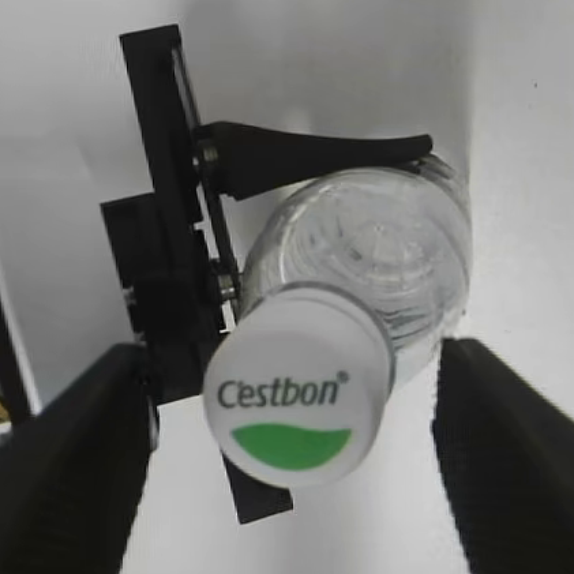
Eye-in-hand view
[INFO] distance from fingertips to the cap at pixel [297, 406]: 0.8cm
